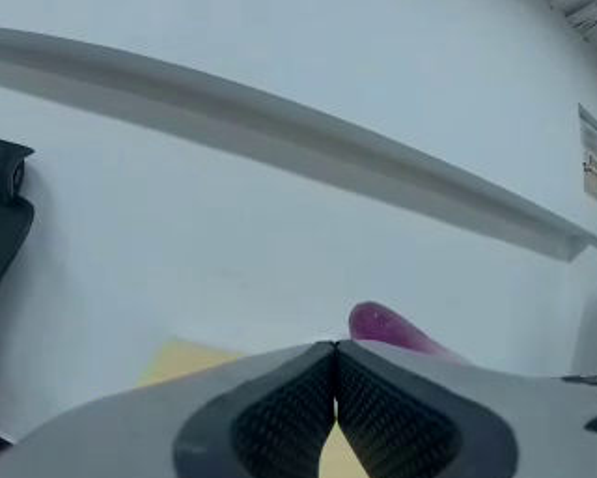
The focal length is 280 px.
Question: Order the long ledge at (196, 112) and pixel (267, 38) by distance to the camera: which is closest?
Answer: The closer one is pixel (267, 38).

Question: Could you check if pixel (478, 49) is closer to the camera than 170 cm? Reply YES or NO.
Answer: YES

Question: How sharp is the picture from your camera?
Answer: Somewhat soft and low in detail

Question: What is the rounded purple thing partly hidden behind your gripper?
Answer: It looks like an eggplant, possibly a toy one, though only part of it is visible.

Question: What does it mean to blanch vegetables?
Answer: Boil briefly, then cool in ice water

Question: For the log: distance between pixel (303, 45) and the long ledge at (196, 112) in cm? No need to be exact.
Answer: ~42 cm

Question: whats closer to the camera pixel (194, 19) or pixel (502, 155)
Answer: It looks like pixel (194, 19) is nearer.

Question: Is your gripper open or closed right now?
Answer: Your gripper is closed, with its fingertips touching.

